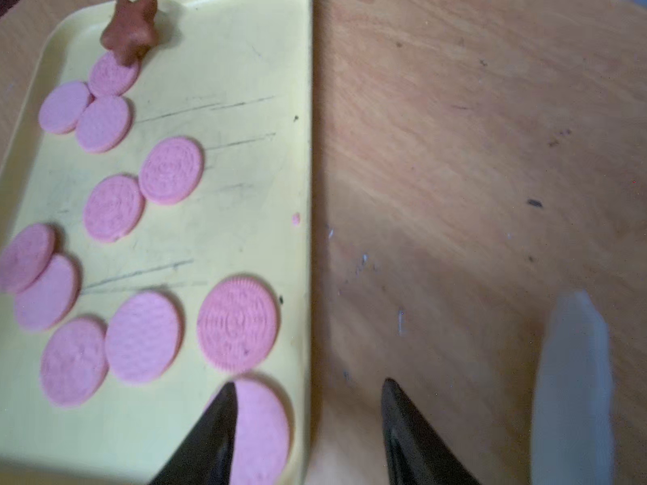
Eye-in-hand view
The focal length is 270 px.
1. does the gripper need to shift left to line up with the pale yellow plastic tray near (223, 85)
yep
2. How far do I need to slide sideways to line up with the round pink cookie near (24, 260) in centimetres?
left: 17.9 centimetres
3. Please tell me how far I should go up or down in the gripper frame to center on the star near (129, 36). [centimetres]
up: 12.3 centimetres
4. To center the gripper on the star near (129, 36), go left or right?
left
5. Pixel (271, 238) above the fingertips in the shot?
yep
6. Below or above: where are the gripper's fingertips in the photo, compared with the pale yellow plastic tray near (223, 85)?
below
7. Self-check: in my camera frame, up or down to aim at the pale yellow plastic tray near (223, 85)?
up
